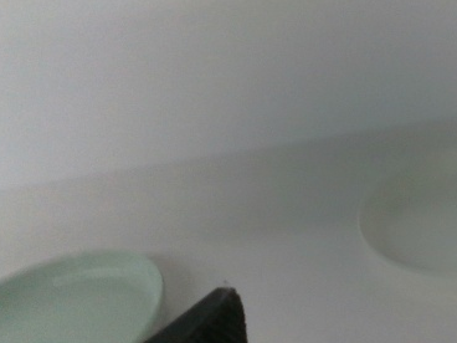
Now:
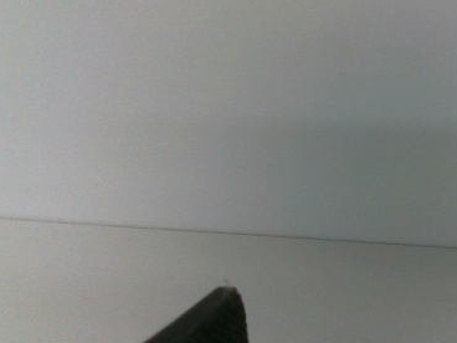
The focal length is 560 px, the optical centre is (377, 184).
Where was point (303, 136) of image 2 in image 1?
[162, 20]
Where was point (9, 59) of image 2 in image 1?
out of view
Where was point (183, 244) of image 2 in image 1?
[57, 189]
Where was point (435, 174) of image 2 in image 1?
[303, 41]
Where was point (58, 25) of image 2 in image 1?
out of view
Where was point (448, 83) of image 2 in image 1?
out of view
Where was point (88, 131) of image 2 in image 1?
out of view
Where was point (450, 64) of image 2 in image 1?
out of view
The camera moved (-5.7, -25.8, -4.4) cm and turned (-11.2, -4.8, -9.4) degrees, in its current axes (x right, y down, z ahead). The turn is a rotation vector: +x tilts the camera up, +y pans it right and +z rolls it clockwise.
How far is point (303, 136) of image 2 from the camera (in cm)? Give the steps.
In image 1: (162, 20)
Lens distortion: small
Without the rotation = (162, 20) rotated by (11.2, 4.8, 9.4) degrees = (238, -133)
Shift in y = -133 - 136 = -269 px
Pixels from centre = -133 - 184 = -317 px
Depth = (focal length · move down - pixels from centre · move ahead) / shift = (560 · (-25.8) - (-317) · (-4.4)) / (-269) = (-14448 - 1394.8) / (-269) = -15842.8 / (-269) = 58.9 cm
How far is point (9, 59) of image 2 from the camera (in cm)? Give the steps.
In image 1: out of view, so can't triangulate
Depth ≈ 60.0 cm
